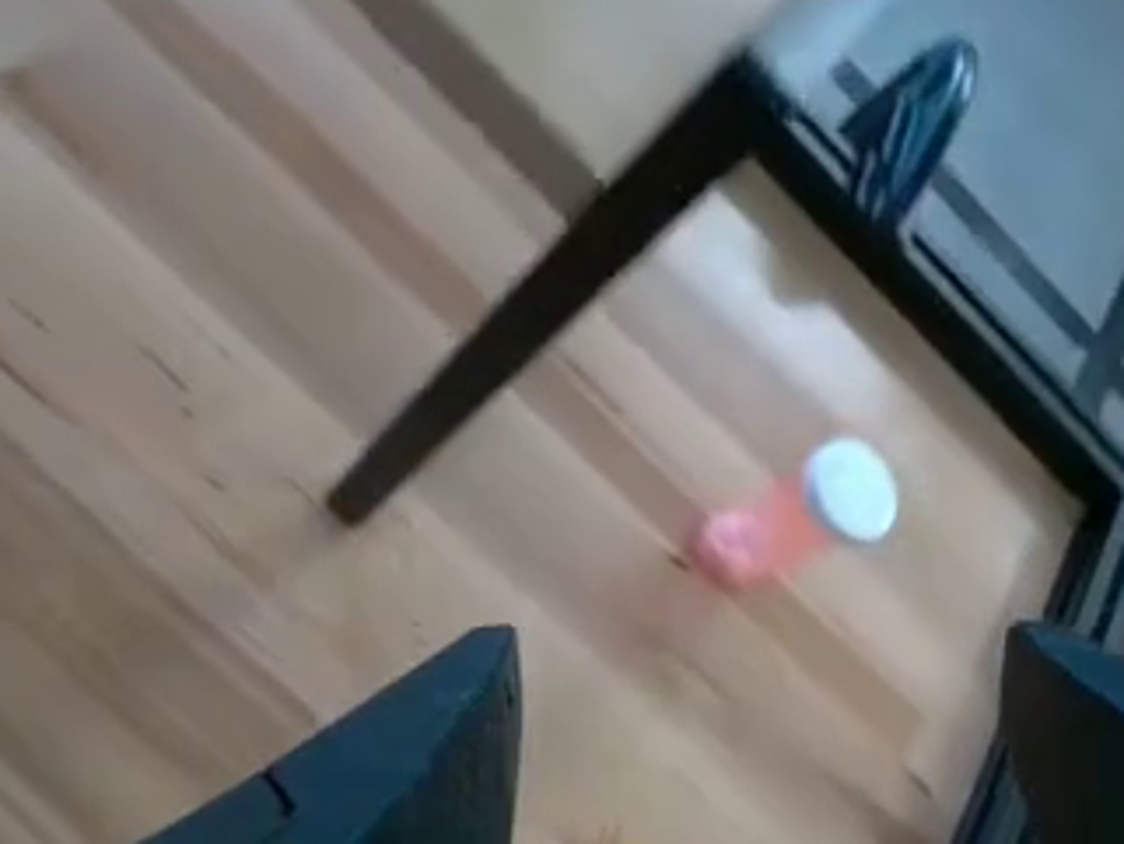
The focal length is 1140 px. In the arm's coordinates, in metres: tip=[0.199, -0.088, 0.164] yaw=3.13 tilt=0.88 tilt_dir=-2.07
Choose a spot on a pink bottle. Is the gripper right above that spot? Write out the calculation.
Pink bottle: at (835, 506)
Going straight down, the gripper lands at: (324, 824)
Error right in the picture ≈ 0.106 m
Error up in the picture ≈ 0.079 m
Picture right, in the arm's axes = (cos(yaw), sin(yaw)) = (cos(3.13), sin(3.13)) = (-1.000, 0.012)
Picture up, in the arm's axes = (-sin(yaw), cos(yaw)) = (-0.012, -1.000)
Move = error right · picture right + error up · picture up = 0.106 · (-1.000, 0.012) + 0.079 · (-0.012, -1.000) = (-0.107, -0.078) m
Target = tip + move = (0.199, -0.088) + (-0.107, -0.078) = (0.092, -0.166) m
Length of the move = √((-0.107)² + (-0.078)²) = 0.132 m
Lined up (within 0.02 m)? 0.132 ≥ 0.02, so no
